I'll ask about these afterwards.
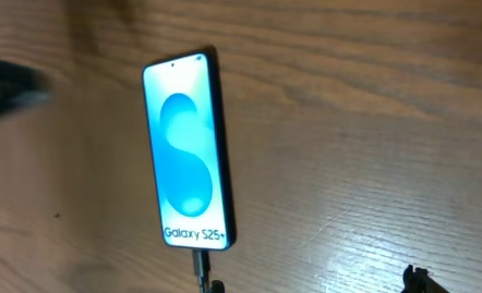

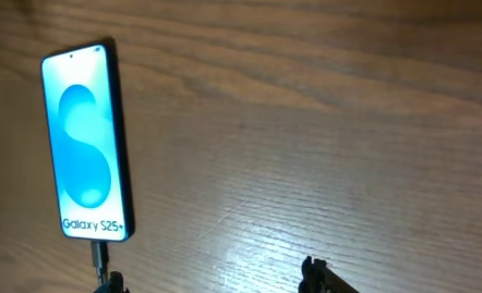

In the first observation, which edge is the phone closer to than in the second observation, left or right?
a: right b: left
a
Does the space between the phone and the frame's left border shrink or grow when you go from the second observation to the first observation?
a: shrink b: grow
b
